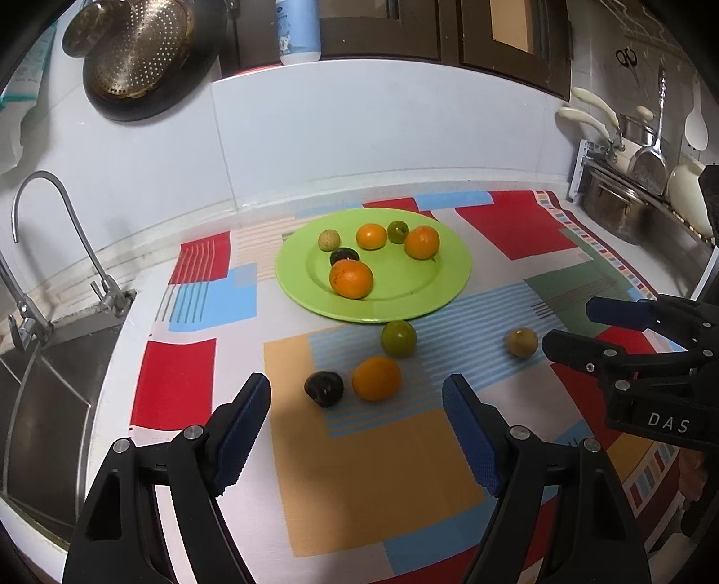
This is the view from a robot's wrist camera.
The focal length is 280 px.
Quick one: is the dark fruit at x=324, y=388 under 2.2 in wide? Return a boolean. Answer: True
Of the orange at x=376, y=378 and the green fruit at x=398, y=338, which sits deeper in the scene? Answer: The green fruit sits farther back.
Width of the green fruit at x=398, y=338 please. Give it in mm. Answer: Approximately 28 mm.
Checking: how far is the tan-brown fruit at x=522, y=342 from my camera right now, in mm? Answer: About 197 mm from the camera.
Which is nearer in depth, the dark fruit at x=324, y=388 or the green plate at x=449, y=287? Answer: The dark fruit is nearer the lens.
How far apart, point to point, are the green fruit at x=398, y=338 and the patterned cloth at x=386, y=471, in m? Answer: Looks like 0.099 m.
